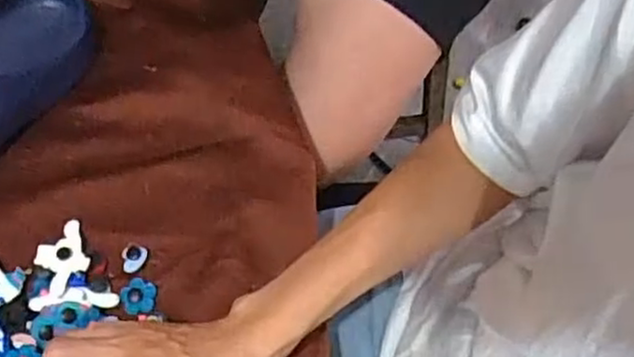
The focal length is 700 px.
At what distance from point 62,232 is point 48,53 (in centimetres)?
15.6

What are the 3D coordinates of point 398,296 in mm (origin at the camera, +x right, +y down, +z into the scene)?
(65, 98, 591)

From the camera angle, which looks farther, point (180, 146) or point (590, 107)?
point (180, 146)

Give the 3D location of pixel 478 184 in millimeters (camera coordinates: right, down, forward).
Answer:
(102, 3, 463)

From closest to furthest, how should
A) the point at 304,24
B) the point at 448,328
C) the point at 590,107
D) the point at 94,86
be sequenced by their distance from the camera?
the point at 590,107 < the point at 448,328 < the point at 94,86 < the point at 304,24

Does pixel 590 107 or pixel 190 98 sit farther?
pixel 190 98

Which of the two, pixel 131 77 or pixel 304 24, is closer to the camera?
pixel 131 77

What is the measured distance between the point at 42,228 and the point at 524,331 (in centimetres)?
34.8

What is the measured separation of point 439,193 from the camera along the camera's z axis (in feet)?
1.499

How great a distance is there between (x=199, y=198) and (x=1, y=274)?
0.504 feet

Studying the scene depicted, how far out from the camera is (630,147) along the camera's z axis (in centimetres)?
30.6

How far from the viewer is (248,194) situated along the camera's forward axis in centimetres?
54.3

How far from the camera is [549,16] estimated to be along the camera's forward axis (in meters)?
0.402

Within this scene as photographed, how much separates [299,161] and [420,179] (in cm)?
13.8

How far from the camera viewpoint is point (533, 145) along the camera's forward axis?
404 mm

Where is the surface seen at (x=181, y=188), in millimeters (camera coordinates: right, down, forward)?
(-107, 8, 538)

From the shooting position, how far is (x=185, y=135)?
552 mm

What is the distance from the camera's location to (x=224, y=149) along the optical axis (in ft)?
1.805

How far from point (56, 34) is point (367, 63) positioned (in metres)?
0.285

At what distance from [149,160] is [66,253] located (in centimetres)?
9.9

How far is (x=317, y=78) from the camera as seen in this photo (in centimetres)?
66.0

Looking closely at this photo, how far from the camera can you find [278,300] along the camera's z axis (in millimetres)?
439

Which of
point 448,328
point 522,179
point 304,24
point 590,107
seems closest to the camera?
point 590,107
